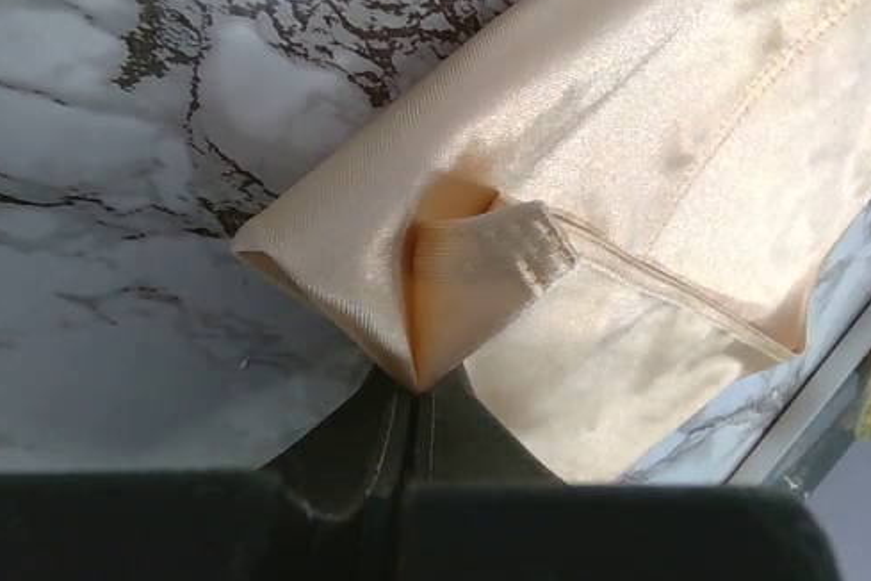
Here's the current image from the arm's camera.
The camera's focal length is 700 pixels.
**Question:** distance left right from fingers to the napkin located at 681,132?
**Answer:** Best guess: 2.6 inches to the right.

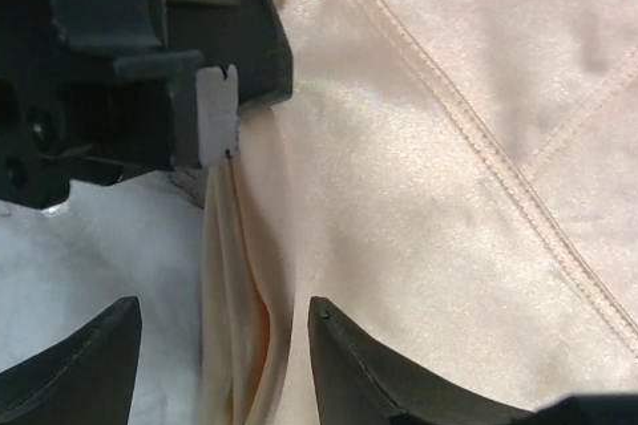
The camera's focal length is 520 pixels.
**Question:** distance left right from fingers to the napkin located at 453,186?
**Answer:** Best guess: 2.9 inches to the right.

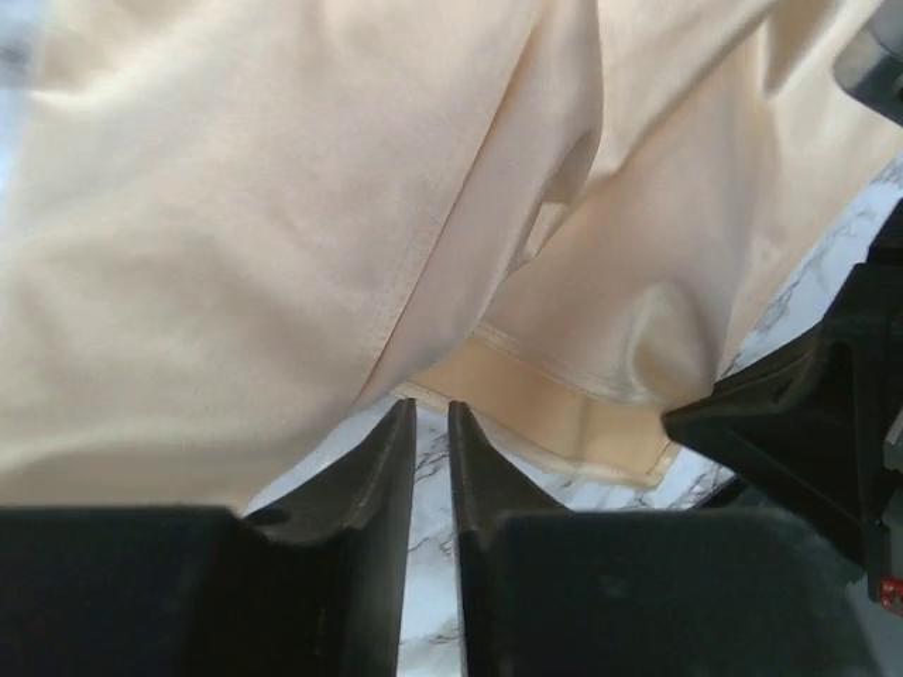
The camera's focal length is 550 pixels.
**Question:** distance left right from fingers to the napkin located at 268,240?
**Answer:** Best guess: 2.0 inches to the left.

